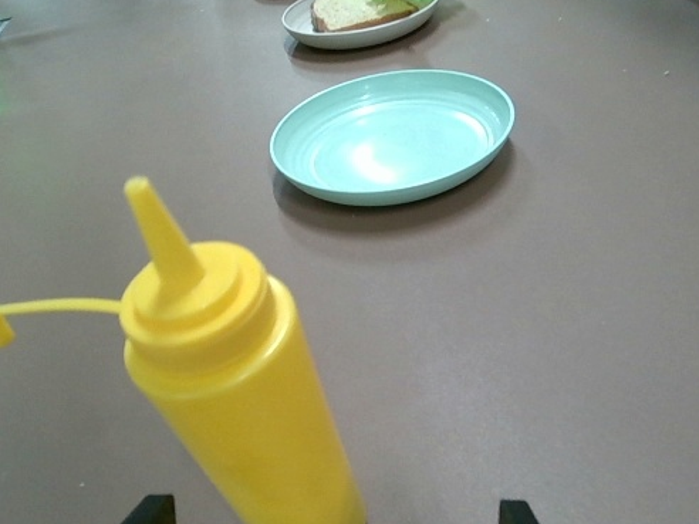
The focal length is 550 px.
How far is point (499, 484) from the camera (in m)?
0.246
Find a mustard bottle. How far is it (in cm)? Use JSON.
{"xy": [215, 351], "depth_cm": 13.0}
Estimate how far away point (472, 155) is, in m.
0.428
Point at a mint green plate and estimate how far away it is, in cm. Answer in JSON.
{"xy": [389, 138], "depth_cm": 46.9}
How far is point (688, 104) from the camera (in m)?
0.452
